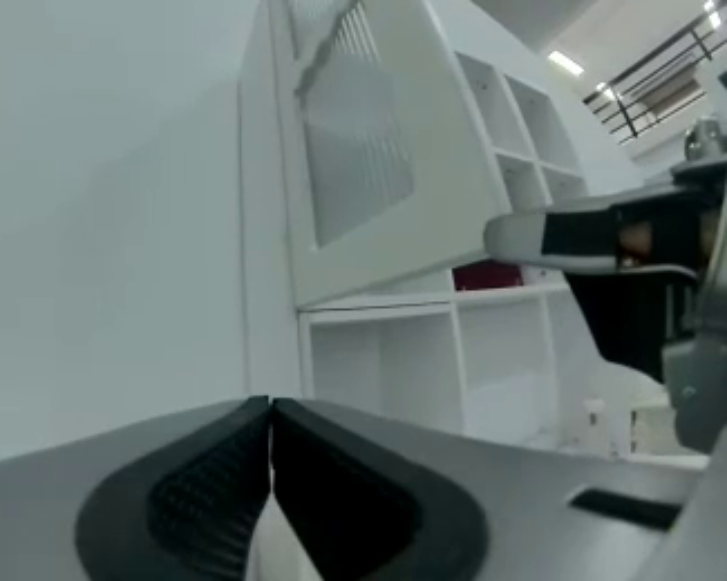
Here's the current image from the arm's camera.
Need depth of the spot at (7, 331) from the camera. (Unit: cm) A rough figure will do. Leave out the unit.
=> 40
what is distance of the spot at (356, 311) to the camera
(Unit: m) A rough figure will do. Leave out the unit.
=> 0.49
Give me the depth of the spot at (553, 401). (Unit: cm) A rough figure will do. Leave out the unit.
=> 113
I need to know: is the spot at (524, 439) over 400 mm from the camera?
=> Yep.
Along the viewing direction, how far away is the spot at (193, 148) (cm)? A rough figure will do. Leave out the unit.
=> 64
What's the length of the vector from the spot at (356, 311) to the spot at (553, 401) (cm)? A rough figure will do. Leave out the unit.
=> 98
